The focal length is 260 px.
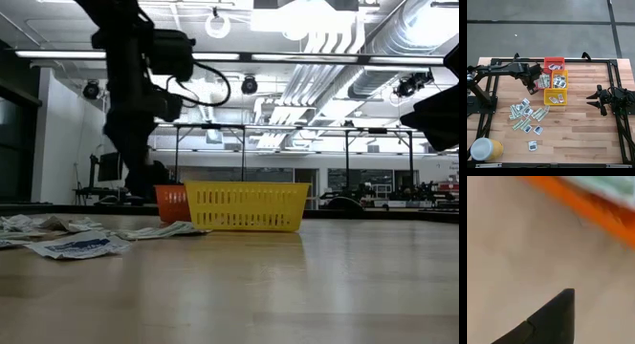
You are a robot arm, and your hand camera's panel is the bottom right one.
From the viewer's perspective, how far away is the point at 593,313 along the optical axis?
0.614 ft

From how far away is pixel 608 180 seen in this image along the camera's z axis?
0.130m

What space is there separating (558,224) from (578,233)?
15 millimetres

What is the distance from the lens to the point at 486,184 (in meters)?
0.179

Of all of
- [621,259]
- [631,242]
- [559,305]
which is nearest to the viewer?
[559,305]

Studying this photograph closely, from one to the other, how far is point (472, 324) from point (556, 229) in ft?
0.323

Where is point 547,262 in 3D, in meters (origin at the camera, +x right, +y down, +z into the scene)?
(-0.002, 0.002, 0.184)

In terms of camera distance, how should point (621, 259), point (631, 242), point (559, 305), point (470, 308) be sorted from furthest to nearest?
point (470, 308) > point (621, 259) > point (631, 242) > point (559, 305)

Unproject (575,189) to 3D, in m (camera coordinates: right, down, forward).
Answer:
(0.013, -0.036, 0.129)

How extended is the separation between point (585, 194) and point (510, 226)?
7.0 centimetres

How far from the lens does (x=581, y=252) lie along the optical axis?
0.179 m

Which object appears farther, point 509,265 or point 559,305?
point 509,265

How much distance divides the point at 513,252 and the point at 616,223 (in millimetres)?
88

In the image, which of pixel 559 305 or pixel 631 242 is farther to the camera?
pixel 631 242

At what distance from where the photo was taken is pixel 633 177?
5.03 inches

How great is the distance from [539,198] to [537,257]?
4.1cm

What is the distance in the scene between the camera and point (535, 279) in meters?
0.188

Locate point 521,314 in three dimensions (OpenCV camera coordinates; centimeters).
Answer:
(-2.1, 4.1, 19.6)

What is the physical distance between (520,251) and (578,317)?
0.066 m

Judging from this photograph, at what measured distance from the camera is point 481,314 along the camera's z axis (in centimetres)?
20.0

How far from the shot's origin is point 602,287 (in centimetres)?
18.2

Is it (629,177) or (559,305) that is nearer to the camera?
(559,305)

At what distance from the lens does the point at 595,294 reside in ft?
0.604
